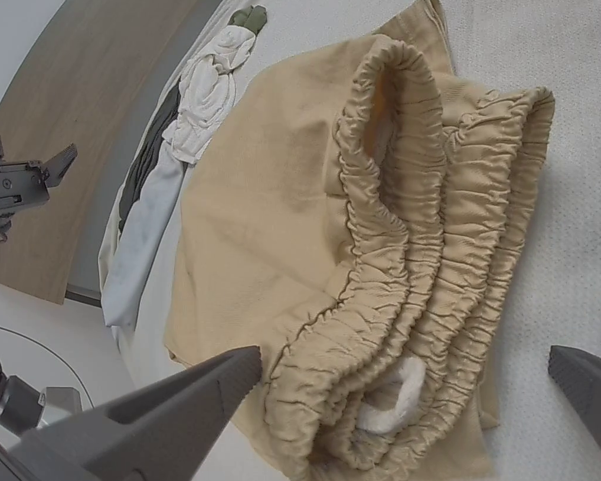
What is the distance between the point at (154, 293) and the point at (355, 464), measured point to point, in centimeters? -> 39.4 cm
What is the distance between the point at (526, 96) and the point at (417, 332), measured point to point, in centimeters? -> 8.3 cm
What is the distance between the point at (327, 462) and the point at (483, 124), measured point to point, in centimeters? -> 11.8 cm
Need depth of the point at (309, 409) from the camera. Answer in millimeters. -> 82 mm
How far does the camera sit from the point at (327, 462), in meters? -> 0.087 m
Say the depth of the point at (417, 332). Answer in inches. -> 3.6 in
